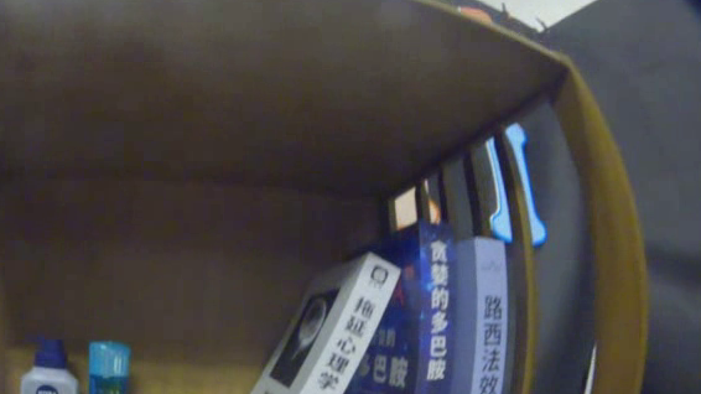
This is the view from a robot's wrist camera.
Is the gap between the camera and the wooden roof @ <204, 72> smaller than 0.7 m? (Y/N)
Y
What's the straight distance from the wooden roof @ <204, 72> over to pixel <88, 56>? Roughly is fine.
Roughly 0.09 m
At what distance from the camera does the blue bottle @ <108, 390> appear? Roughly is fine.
Roughly 0.28 m
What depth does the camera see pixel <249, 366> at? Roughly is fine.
Roughly 0.41 m
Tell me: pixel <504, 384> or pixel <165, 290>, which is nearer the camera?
Pixel <504, 384>
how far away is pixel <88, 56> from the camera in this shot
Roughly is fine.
Roughly 0.23 m
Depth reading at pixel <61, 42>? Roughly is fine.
Roughly 0.21 m
